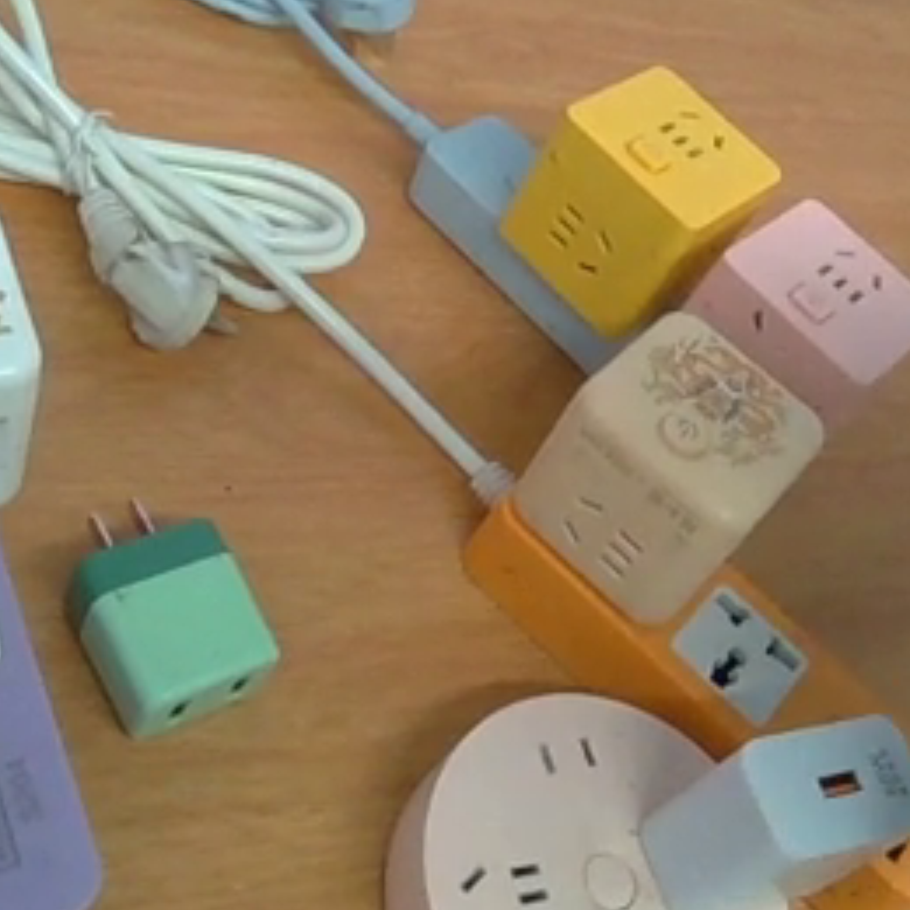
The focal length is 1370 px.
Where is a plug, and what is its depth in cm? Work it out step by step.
Position in the image: (173, 631)
Opposite edges: (127, 539), (213, 712)
Span in the image = √((213 − 127)² + (712 − 539)²) = 193 px
Real span ≈ 4.9 cm
Distance from the camera = focal length × real span / span in the image = 1370 × 4.9 / 193 = 34.8 cm
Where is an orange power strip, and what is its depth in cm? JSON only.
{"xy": [733, 638], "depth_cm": 39.7}
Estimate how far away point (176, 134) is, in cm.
49.9
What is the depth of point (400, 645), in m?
0.395
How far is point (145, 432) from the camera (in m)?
0.413
